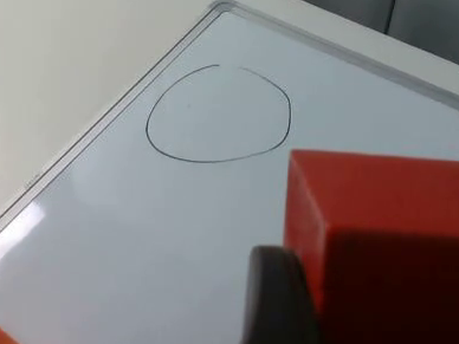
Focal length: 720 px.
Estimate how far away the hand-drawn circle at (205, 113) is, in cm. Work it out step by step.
Real size: about 13.0 cm
Edge pixels: (150, 113), (290, 113)
Size in pixels = 290 - 150 = 140 px
Distance from the camera = focal length * real size / size in pixels = 720 * 13.0 / 140 = 66.9 cm
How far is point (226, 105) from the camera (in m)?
0.68
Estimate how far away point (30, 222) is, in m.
0.60
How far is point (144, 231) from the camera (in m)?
0.59
